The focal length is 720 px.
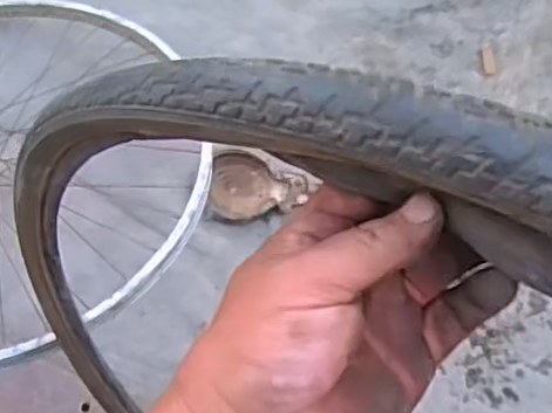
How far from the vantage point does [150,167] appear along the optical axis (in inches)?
36.06

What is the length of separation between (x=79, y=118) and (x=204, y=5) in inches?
31.07

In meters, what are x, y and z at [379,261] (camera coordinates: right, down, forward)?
(0.034, 0.020, 0.278)

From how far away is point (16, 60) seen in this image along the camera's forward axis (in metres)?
0.957

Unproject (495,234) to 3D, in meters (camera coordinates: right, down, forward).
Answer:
(0.074, 0.011, 0.285)

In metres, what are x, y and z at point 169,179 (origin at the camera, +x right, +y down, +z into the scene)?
(-0.139, -0.035, 0.920)

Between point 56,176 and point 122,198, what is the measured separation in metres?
0.443

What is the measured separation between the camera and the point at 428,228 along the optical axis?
284mm

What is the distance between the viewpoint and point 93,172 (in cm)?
89.6

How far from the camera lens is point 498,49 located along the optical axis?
1.168 meters

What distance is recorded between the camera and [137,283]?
720 millimetres

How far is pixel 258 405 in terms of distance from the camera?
0.872 feet

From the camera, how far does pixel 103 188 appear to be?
35.22 inches

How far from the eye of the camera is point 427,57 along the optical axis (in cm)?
114.2
